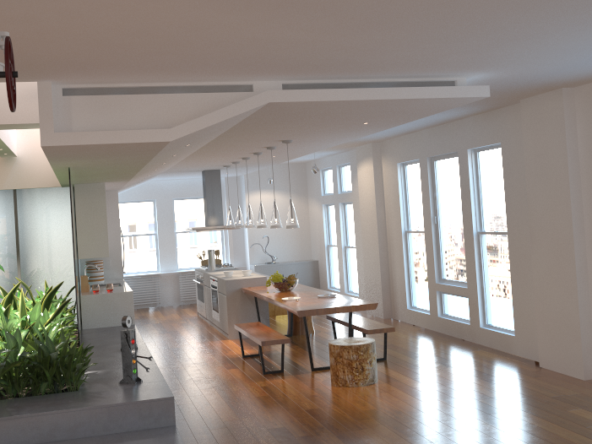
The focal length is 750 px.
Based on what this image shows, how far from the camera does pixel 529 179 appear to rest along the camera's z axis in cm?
759

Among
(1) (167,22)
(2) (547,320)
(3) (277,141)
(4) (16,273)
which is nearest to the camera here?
(1) (167,22)

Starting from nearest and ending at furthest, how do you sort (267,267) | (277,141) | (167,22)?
1. (167,22)
2. (277,141)
3. (267,267)

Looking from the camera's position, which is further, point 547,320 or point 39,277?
point 39,277

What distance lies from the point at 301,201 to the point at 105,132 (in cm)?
1028

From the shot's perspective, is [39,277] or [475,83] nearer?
[475,83]

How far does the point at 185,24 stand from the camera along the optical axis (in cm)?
379

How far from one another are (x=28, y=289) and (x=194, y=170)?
3.70m

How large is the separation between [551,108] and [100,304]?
6.03 metres

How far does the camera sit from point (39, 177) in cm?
1011

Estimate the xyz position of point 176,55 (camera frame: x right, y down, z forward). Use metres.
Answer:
(-0.73, -1.01, 4.48)

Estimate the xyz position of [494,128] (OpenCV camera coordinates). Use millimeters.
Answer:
(2210, -1042, 8385)

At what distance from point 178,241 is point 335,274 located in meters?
3.35

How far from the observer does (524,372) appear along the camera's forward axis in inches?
294

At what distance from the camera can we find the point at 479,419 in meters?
5.98

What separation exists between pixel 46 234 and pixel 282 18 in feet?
24.1

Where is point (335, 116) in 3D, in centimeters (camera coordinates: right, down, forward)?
(34, -92, 650)

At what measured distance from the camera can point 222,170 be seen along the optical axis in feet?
42.3

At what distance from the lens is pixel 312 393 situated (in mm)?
7111

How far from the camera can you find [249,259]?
14983 mm

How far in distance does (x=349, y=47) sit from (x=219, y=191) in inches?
325

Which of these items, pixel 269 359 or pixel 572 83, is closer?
pixel 572 83

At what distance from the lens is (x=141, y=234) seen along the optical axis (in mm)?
15068
